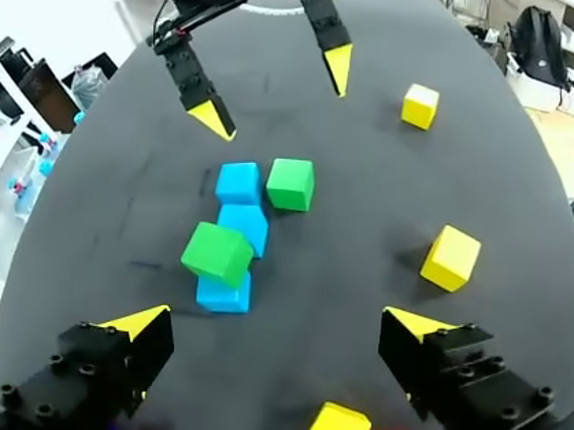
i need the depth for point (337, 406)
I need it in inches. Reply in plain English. The z-distance from the camera to point (337, 406) is 6.1 in.
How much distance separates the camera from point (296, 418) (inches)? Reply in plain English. The camera is separated from point (296, 418) by 6.2 in.
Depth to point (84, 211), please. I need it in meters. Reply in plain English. In this image, the depth of point (84, 211) is roughly 0.279 m.
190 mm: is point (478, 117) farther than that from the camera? Yes.
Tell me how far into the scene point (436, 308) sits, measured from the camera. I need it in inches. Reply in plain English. Point (436, 308) has a depth from the camera of 7.1 in.
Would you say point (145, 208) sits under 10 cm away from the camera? No.
